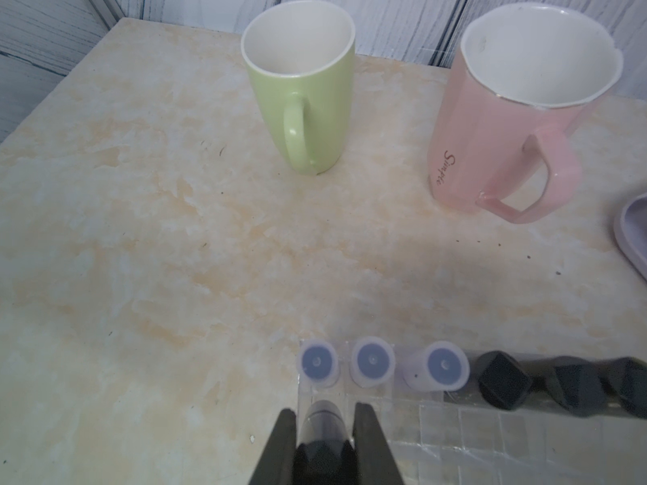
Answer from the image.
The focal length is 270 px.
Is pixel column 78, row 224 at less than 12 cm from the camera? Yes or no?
no
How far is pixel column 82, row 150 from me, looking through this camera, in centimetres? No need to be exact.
32 cm
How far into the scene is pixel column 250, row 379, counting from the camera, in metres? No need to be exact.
0.20 m
